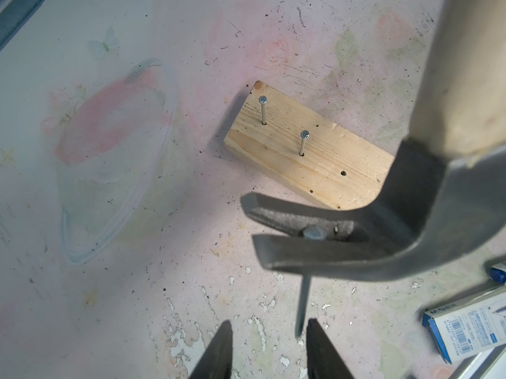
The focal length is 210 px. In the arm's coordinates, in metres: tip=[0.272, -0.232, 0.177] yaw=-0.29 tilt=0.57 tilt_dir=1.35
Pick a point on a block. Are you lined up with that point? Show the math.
Block: at (308, 157)
Spot straight below the gripper: (275, 261)
Error right in the image ≈ 0.036 m
Error up in the image ≈ 0.109 m
Image right, in the arm's axes = (cos(yaw), sin(yaw)) = (cos(-0.29), sin(-0.29)) = (0.958, -0.286)
Image up, in the arm's axes = (-sin(yaw), cos(yaw)) = (0.286, 0.958)
Move = error right × image right + error up × image up = 0.036 × (0.958, -0.286) + 0.109 × (0.286, 0.958) = (0.066, 0.094) m
Target = tip + move = (0.272, -0.232) + (0.066, 0.094) = (0.338, -0.138) m
Distance to move = √(0.066² + 0.094²) = 0.115 m
Lined up (within 0.02 m)? 0.115 ≥ 0.02, so no
